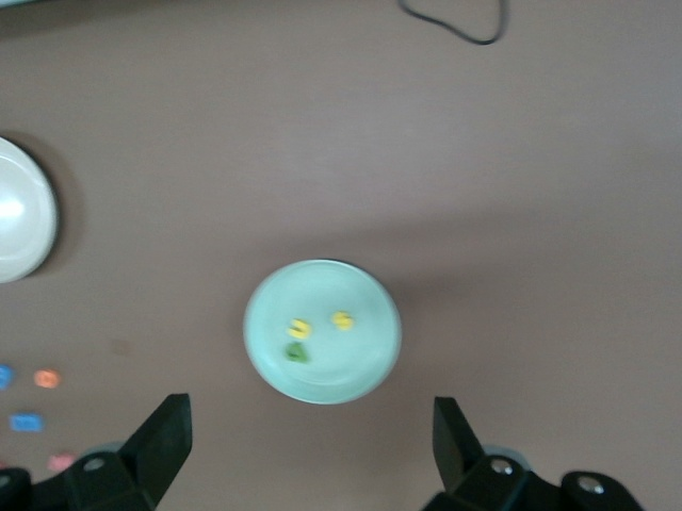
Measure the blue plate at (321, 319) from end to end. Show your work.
Real span ≈ 20.6 cm
Edges: (244, 331), (400, 331)
Span in pixels = 400 - 244 = 156 px
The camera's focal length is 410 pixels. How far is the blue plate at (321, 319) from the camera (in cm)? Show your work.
Distance from the camera = focal length * real span / span in pixels = 410 * 20.6 / 156 = 54.1 cm
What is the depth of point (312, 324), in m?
0.56
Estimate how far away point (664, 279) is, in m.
0.53
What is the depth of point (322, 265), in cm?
54.0
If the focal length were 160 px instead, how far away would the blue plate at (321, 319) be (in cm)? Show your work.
Distance from the camera = focal length * real span / span in pixels = 160 * 20.6 / 156 = 21.1 cm
